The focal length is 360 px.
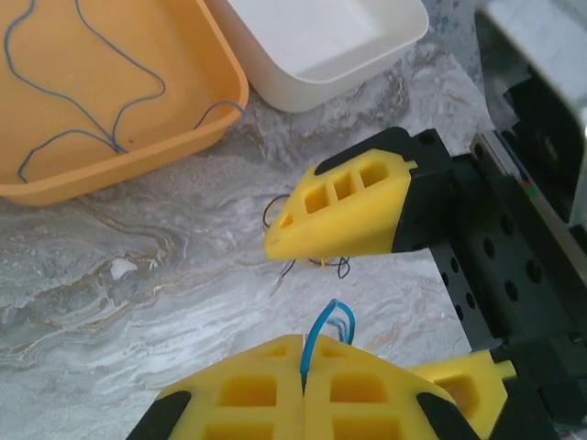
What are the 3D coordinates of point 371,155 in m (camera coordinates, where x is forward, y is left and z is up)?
(0.137, -0.028, 0.025)

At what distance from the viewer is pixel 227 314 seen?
13.60 inches

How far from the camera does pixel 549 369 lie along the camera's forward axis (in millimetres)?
88

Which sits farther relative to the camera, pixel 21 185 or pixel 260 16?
pixel 260 16

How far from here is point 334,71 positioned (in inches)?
18.88

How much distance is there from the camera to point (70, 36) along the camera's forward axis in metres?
0.370

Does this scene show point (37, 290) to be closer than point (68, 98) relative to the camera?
Yes

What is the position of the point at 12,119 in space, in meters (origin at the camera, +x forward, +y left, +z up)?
(0.328, 0.263, 0.093)

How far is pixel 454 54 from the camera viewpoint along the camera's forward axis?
0.585 meters

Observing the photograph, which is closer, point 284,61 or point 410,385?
point 410,385

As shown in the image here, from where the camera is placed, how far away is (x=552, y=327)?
99 mm

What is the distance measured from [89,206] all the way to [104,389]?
0.161 meters

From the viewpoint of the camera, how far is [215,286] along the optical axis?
350 millimetres

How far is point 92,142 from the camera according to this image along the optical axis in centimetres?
34.6

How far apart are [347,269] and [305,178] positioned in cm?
27.2

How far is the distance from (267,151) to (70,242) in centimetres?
21.7

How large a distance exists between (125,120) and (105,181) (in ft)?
0.285
